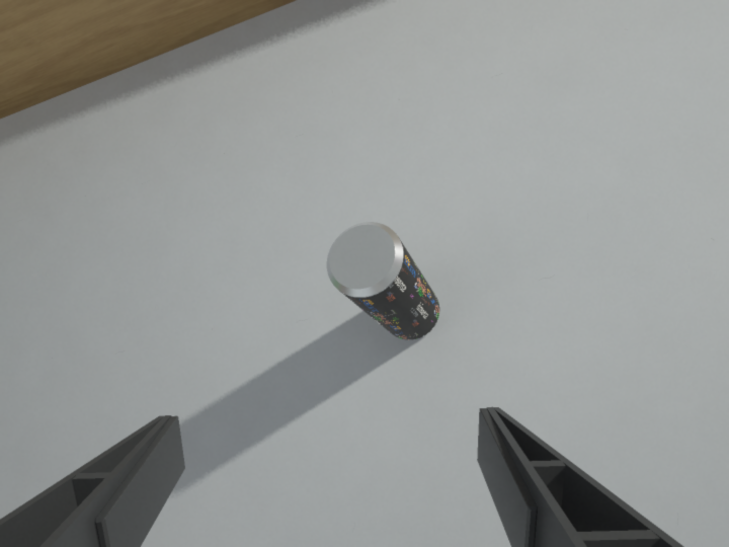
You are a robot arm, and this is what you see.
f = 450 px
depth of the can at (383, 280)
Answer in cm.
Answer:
28 centimeters.
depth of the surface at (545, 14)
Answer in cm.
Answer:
47 centimeters.
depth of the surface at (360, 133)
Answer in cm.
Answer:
50 centimeters.
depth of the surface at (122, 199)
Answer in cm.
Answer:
60 centimeters.
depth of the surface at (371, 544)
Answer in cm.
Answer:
35 centimeters.
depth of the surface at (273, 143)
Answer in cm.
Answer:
54 centimeters.
